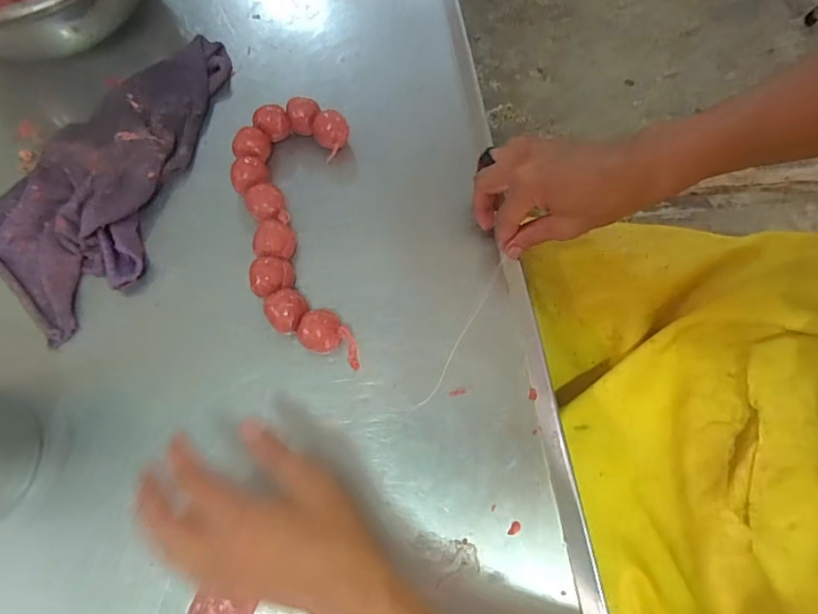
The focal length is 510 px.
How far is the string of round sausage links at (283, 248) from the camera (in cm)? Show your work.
Endpoints: (295, 97), (307, 349)
True span ≈ 23.0 cm
Apparent span = √((307 − 295)² + (349 − 97)²) = 252 px
Depth = focal length × true span ÷ apparent span = 510 × 23.0 ÷ 252 = 46.5 cm
